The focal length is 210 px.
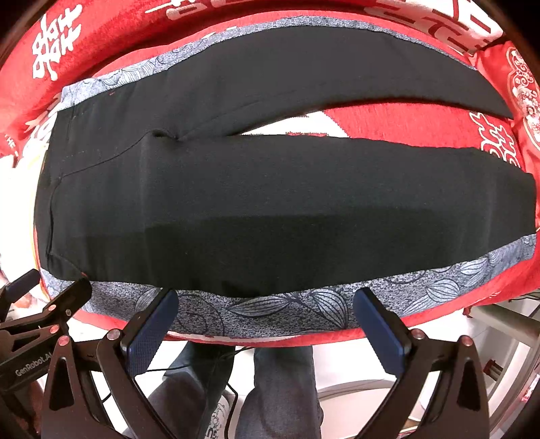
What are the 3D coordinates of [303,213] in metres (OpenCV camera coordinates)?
(0.023, -0.010, 0.125)

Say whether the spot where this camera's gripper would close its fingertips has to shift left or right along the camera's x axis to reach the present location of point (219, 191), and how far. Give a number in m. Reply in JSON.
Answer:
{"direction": "left", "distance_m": 0.031}

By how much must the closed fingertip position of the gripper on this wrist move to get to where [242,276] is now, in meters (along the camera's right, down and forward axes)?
(-0.016, -0.006, 0.006)

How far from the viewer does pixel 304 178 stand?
12.6cm

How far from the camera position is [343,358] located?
649 millimetres

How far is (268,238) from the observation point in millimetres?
130

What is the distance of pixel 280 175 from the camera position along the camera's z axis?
0.127 meters

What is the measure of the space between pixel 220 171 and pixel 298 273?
3.31 inches

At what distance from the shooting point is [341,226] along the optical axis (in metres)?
0.125

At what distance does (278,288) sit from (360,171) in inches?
3.76

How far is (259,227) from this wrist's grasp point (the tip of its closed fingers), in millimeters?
39

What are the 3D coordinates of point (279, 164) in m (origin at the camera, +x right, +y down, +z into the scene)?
(0.009, -0.042, 0.127)

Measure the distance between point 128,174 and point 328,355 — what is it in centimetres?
79.7

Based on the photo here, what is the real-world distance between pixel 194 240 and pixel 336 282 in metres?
0.100

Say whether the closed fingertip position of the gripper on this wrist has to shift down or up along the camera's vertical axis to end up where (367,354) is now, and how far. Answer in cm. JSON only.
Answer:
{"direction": "down", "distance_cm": 45.3}

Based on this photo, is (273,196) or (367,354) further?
(367,354)

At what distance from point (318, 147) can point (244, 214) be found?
0.066 metres

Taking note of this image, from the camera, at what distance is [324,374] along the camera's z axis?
642 millimetres

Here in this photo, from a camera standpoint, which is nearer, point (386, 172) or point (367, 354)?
point (386, 172)

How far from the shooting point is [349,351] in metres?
0.651

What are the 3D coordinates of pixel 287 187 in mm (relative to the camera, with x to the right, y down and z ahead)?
(13, -27, 126)

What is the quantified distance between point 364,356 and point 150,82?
3.155 ft

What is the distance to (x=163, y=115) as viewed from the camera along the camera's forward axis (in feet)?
0.457

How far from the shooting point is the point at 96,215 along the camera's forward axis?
5.52 inches
